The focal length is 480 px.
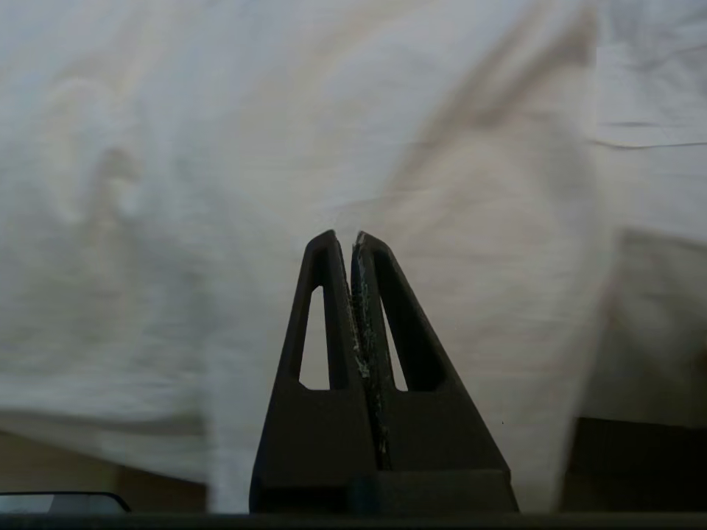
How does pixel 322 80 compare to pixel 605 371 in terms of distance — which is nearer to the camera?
pixel 322 80

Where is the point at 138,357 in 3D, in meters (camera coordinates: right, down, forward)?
(-0.170, 0.073, 0.361)

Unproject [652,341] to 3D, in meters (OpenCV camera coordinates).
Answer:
(0.242, 0.062, 0.401)

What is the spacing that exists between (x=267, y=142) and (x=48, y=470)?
729 mm

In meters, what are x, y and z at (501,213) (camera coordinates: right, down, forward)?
(0.092, -0.032, 0.303)

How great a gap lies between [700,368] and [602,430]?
0.177m

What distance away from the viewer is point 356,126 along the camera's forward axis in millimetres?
292

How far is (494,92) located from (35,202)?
326mm

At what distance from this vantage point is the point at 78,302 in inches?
13.59

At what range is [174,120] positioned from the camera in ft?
1.108

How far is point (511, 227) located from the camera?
0.304 meters

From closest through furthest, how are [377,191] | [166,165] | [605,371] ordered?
[377,191] < [166,165] < [605,371]

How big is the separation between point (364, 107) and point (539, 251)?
141 mm

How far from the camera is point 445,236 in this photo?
0.289 meters

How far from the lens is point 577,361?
32.3 cm

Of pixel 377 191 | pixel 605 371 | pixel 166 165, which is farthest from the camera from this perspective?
pixel 605 371

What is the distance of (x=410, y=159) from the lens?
283mm

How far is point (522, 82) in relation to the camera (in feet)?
1.024

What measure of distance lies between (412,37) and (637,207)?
0.207 meters

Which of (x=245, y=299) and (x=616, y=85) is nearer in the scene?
(x=245, y=299)

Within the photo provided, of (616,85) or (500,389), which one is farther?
(616,85)

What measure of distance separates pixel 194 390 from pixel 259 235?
14.6 cm

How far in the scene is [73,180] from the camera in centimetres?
33.2
